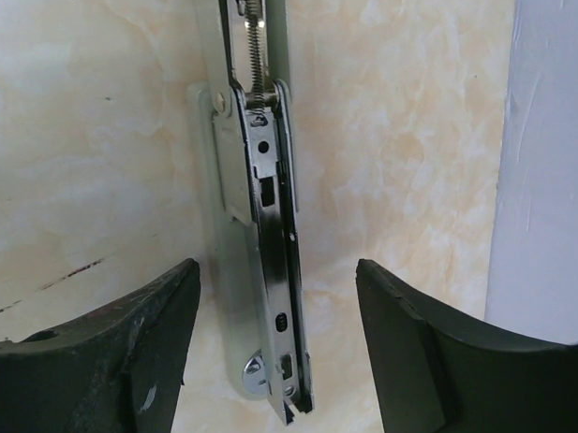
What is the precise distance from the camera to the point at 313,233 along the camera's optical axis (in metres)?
0.176

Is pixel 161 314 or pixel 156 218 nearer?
pixel 161 314

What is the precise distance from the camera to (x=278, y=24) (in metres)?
0.111

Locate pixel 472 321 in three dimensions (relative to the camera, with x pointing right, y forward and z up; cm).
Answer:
(4.3, 8.6, -2.5)

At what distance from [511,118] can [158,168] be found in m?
0.206

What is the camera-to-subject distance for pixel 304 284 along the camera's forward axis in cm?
18.4

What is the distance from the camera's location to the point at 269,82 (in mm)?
115

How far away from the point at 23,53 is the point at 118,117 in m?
0.029

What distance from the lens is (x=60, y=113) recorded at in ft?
0.371

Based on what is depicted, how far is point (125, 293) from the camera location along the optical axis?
14.1 centimetres

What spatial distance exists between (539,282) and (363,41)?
0.199 meters

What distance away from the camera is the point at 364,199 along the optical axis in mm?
186

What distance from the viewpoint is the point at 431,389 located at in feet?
0.252

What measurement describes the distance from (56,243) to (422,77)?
0.173 metres

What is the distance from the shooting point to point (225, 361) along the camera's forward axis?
0.573 ft

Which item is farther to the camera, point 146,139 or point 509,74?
point 509,74

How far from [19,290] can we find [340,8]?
0.158 meters

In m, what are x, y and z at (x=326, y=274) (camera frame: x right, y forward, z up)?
(0.019, 0.189, -0.030)

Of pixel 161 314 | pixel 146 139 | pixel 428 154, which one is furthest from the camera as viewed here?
pixel 428 154

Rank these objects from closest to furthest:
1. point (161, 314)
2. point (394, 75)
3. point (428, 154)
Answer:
point (161, 314) → point (394, 75) → point (428, 154)

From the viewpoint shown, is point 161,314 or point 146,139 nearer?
point 161,314

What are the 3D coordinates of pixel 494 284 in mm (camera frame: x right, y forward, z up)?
(154, 272, -51)

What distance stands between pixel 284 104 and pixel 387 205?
0.327 ft
